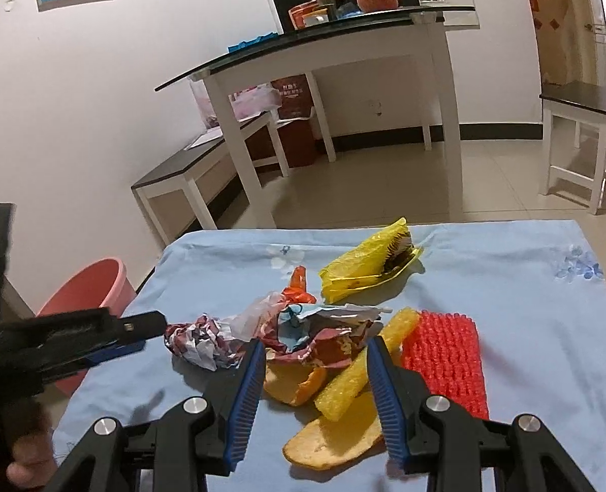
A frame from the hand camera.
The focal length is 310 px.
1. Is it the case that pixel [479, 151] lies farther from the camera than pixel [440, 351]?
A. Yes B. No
A.
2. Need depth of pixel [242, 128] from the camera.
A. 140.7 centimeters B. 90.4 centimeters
A.
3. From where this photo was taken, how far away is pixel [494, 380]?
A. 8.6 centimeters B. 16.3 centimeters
B.
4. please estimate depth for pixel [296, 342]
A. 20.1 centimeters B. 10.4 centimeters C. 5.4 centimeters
A.
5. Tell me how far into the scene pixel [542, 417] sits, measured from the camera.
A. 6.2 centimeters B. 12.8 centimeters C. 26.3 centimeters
B.
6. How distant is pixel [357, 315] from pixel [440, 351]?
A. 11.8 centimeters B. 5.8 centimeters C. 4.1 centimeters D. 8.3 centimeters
B.
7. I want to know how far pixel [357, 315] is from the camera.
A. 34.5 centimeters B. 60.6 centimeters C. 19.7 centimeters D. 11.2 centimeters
C.
